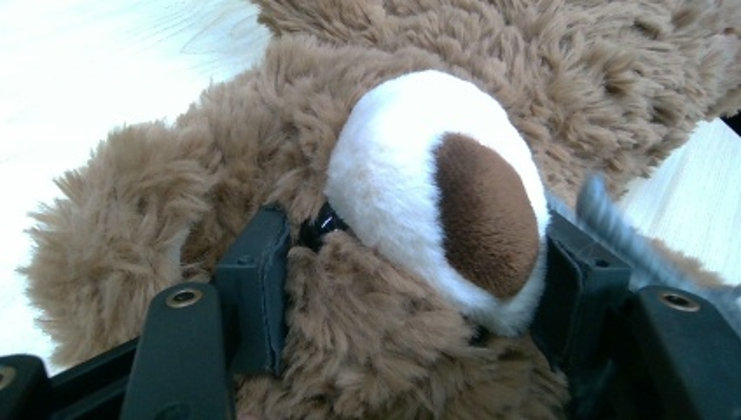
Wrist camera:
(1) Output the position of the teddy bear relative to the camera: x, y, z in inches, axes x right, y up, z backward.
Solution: [0.4, 0.8, -3.3]
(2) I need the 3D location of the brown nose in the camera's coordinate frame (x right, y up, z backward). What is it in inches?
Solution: [0.9, 0.0, -3.0]
